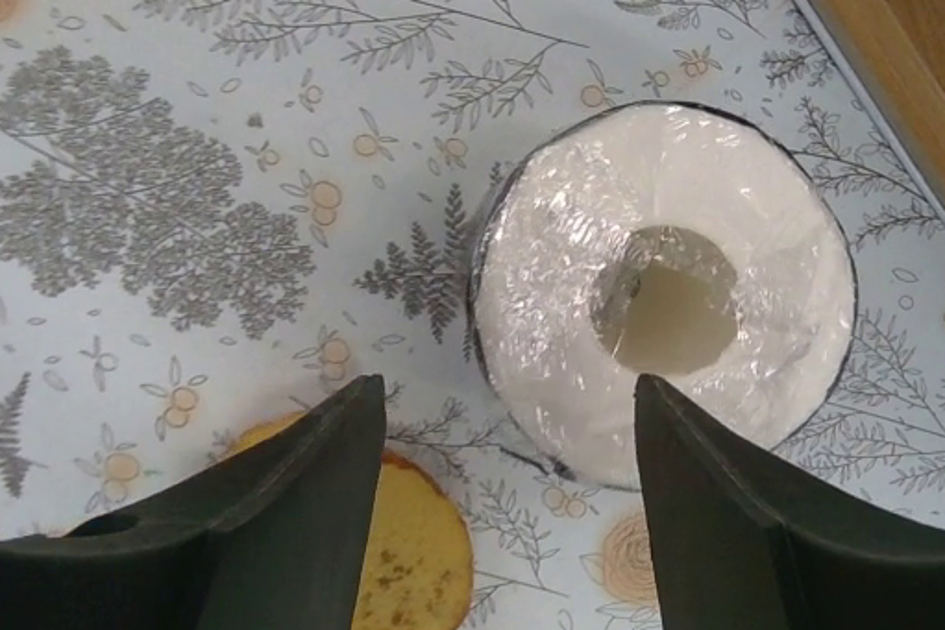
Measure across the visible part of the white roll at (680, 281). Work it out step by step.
Actual size ≈ 9.5 cm
Endpoints: (480, 342), (839, 234)
Size in the image = √((839 - 480)² + (342 - 234)²) = 375 px
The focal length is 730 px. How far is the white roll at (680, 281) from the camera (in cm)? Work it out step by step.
Depth = focal length · actual size / size in the image = 730 · 9.5 / 375 = 18.5 cm
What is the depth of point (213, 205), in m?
0.27
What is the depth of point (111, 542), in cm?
6.6
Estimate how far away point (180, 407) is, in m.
0.28
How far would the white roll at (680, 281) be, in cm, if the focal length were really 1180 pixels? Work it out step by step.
Depth = focal length · actual size / size in the image = 1180 · 9.5 / 375 = 29.9 cm
